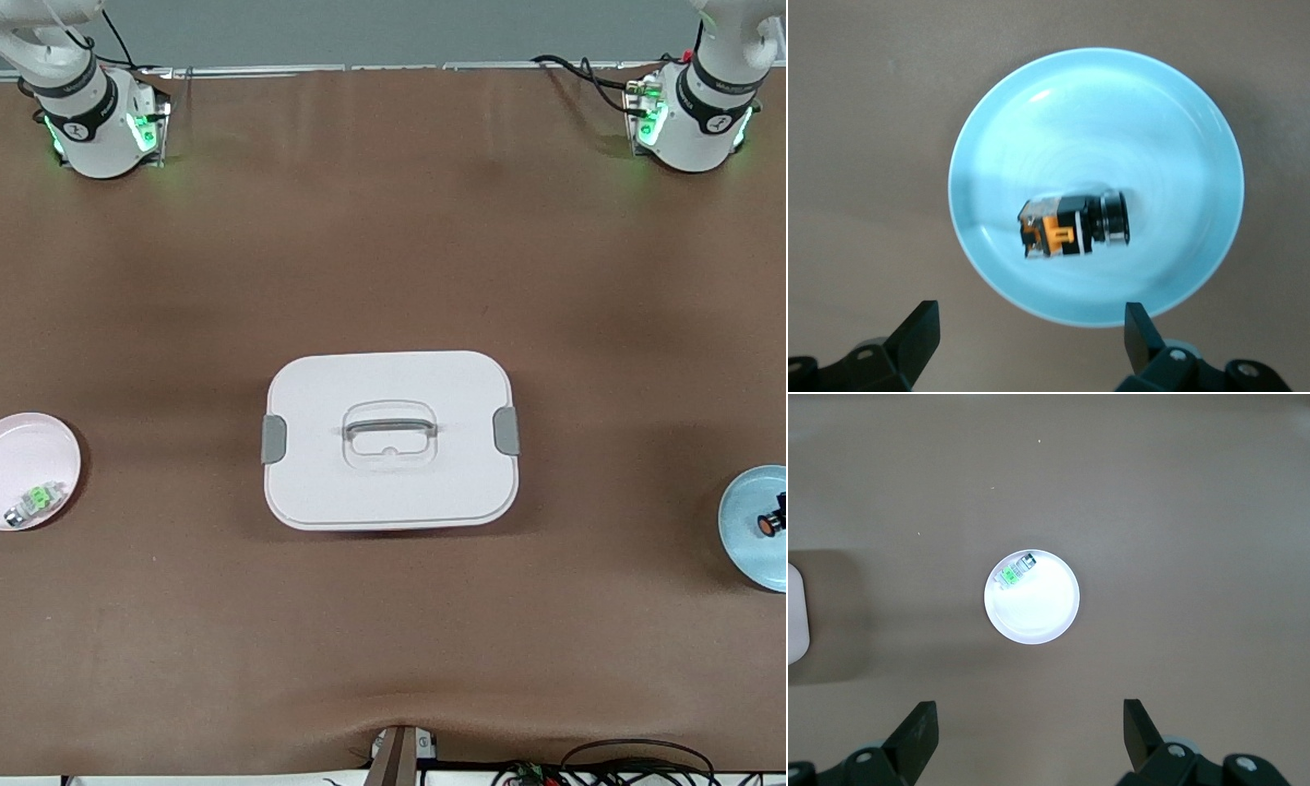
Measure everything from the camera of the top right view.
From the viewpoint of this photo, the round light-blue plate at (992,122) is 202 mm away.
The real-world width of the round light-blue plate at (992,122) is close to 184 mm.
